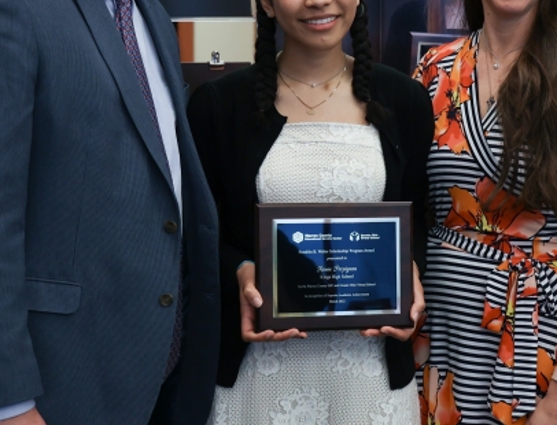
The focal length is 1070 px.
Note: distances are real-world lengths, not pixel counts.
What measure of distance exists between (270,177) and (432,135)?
40 cm

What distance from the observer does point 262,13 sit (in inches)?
91.6

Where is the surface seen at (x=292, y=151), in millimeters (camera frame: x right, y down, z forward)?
(30, -126, 2202)

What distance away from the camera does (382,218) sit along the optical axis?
214 centimetres

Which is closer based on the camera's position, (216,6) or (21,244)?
(21,244)

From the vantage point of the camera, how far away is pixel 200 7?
2.67 metres

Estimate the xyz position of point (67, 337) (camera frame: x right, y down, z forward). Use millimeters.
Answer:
(-370, 220, 1983)

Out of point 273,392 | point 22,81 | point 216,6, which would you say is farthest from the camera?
point 216,6

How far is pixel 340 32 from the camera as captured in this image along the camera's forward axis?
2237mm

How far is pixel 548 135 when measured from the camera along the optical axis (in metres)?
2.20

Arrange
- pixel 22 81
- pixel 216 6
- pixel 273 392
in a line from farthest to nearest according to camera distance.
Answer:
pixel 216 6 → pixel 273 392 → pixel 22 81

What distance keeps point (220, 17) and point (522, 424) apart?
1.22 meters

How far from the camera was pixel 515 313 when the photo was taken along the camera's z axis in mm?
2274

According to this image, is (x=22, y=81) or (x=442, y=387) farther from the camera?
(x=442, y=387)

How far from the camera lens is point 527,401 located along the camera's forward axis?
229 cm

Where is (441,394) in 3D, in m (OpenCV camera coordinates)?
(0.36, 0.40, 2.38)

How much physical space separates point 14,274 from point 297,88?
0.74m

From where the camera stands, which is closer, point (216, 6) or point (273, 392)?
point (273, 392)

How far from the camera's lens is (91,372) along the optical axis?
2.02 m

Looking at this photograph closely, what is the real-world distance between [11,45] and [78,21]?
0.53 ft

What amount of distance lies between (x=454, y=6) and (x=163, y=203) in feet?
3.81

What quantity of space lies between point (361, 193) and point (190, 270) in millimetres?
379

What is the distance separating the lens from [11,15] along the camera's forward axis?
1869 millimetres
